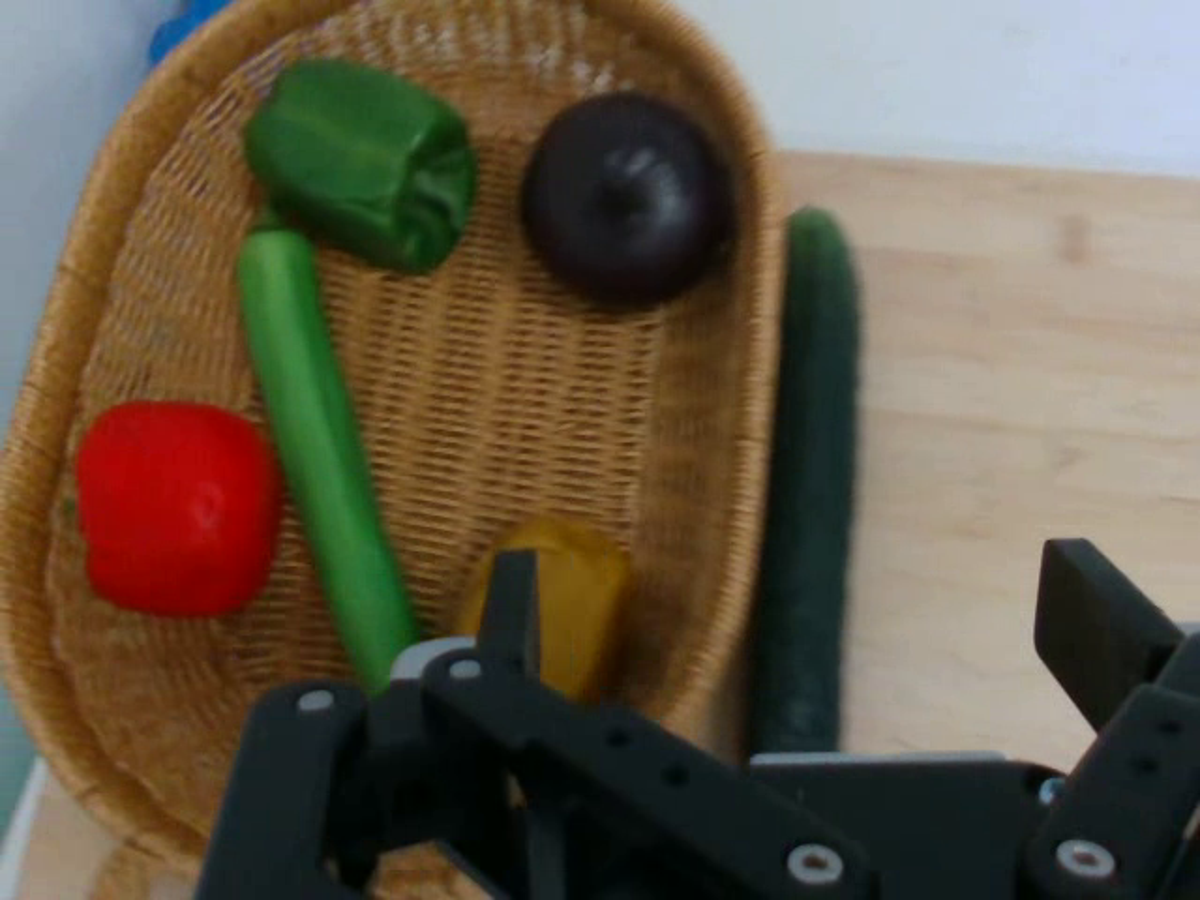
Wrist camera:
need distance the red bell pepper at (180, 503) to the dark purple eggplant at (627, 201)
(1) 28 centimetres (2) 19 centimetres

2

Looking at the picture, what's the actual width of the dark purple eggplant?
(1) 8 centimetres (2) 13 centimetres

1

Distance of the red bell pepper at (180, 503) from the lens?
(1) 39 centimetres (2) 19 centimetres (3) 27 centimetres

1

